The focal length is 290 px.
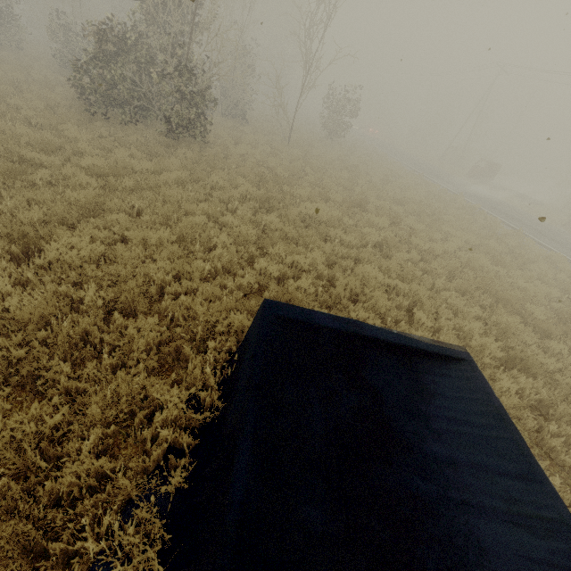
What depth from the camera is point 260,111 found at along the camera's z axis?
3097cm

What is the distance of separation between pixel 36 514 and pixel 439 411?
3.94m

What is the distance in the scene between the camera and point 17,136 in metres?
7.79

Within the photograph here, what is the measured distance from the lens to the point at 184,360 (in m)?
4.26

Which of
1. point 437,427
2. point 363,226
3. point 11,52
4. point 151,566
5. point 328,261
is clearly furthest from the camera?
point 11,52

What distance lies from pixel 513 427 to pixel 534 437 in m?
3.03

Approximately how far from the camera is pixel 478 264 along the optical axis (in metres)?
9.37

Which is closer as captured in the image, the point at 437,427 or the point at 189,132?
the point at 437,427

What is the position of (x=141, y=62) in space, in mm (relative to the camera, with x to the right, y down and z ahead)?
(-6368, -9877, 12617)

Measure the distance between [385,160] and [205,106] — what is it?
60.0 ft

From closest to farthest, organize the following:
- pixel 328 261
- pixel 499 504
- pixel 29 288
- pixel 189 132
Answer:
1. pixel 499 504
2. pixel 29 288
3. pixel 328 261
4. pixel 189 132

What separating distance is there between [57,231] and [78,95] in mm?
13956

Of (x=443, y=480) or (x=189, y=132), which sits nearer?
(x=443, y=480)

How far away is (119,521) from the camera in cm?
247

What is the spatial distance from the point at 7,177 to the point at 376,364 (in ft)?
28.1

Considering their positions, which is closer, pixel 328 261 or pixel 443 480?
pixel 443 480

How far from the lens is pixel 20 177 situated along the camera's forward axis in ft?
21.9

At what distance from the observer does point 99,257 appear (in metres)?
5.38

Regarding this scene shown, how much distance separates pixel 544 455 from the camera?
470 cm

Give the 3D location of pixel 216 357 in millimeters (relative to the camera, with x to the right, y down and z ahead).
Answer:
(-1033, 1073, 4266)

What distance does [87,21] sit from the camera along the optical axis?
10.7 m
